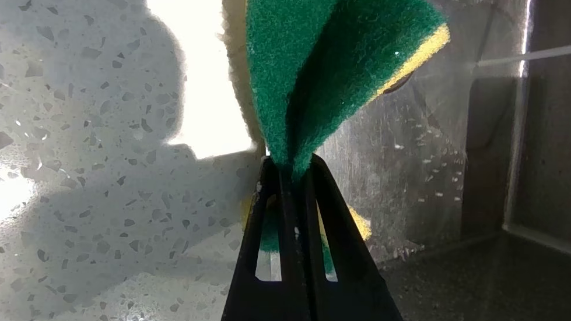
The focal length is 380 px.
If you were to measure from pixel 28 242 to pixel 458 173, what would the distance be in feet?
1.561

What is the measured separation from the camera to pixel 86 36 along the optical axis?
0.096 meters

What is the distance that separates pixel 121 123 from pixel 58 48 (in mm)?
24

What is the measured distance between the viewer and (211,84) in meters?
0.115

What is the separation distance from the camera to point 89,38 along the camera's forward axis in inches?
3.78

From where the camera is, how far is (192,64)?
11.1 centimetres

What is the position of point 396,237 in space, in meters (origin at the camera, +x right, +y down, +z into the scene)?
(0.128, 0.091, 0.449)

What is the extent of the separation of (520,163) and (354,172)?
241 millimetres

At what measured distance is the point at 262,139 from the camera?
0.128 meters

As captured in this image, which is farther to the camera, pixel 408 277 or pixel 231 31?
pixel 408 277

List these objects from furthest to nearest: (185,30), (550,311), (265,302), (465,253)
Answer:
(465,253) → (550,311) → (185,30) → (265,302)

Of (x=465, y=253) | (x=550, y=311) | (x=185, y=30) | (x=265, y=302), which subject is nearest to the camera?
(x=265, y=302)

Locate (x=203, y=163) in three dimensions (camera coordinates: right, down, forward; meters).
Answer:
(-0.026, 0.001, 0.117)

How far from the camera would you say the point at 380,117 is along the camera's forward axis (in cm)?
43.7

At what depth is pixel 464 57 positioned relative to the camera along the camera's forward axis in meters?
0.469

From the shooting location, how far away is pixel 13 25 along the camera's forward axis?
87 millimetres

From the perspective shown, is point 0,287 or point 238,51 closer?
point 0,287

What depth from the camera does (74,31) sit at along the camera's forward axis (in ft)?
0.308

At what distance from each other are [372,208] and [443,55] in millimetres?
196

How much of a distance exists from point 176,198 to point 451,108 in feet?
1.404

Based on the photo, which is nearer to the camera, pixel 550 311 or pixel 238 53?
pixel 238 53

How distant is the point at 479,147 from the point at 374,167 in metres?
0.154

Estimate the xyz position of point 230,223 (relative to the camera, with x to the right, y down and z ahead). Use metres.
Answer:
(-0.019, 0.021, 0.125)
